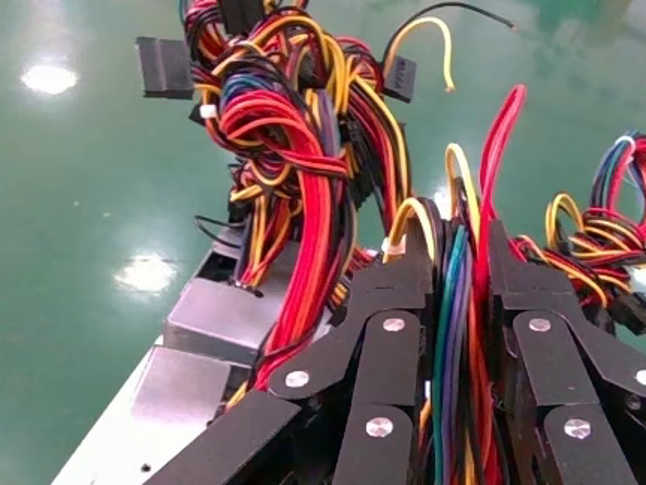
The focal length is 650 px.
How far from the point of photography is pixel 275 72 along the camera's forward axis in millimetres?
230

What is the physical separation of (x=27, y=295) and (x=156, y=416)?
52.68 inches

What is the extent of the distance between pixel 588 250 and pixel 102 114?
1893 millimetres

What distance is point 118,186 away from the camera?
1767 millimetres

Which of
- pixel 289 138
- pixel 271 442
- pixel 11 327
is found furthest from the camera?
pixel 11 327

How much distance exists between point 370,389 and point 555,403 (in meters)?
0.027

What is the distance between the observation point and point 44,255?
1.549 meters

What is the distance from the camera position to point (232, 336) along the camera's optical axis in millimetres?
257

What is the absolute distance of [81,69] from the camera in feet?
7.099

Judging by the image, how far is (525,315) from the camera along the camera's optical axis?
0.376 ft

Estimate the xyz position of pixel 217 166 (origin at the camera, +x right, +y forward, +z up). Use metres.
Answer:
(-0.291, 1.910, 0.215)

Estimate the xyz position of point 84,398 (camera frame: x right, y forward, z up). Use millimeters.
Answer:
(-441, 1299, -293)

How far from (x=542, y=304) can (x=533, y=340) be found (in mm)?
14

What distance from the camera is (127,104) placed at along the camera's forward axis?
206.6cm

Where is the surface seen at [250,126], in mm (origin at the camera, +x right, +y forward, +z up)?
(-24, 232, 40)

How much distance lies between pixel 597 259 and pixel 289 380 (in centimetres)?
23.5

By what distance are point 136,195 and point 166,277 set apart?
304mm

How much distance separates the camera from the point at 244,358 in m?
0.258

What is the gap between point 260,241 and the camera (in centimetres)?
27.6

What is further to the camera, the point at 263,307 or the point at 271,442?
the point at 263,307

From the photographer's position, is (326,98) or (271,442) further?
(326,98)

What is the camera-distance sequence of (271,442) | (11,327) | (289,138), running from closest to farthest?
(271,442)
(289,138)
(11,327)
